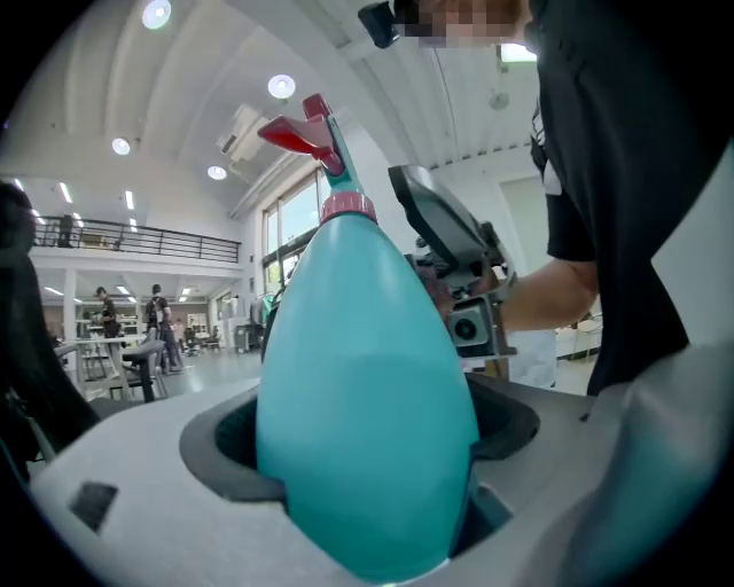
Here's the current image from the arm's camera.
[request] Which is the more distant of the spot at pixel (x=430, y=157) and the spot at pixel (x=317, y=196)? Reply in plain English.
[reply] The spot at pixel (x=317, y=196) is farther.
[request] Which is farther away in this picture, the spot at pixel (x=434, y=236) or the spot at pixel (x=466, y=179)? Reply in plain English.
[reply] The spot at pixel (x=466, y=179), I'd say.
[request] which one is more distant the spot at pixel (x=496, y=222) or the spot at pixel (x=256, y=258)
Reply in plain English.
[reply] The spot at pixel (x=256, y=258) lies farther out.
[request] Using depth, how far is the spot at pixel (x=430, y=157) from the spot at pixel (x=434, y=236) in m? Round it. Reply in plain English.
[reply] About 2.7 meters.
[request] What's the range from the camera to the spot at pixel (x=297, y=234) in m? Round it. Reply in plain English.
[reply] Roughly 4.2 meters from the viewpoint.
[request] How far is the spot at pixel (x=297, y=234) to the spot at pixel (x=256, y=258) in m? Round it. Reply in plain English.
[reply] Close to 1.7 meters.
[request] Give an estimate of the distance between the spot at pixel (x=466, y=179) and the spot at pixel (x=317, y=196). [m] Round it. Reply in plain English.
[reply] roughly 3.3 meters
